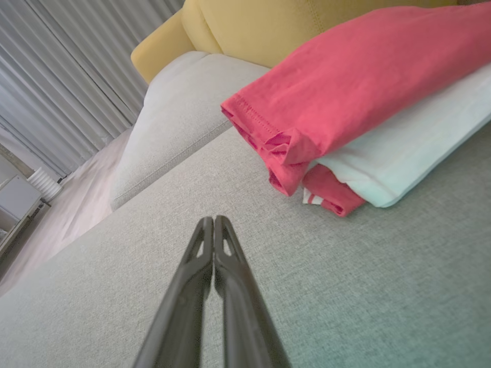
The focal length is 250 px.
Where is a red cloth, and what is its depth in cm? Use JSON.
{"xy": [343, 201], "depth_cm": 16.2}
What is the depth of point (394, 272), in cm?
13.1
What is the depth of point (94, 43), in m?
3.011
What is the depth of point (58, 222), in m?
2.166
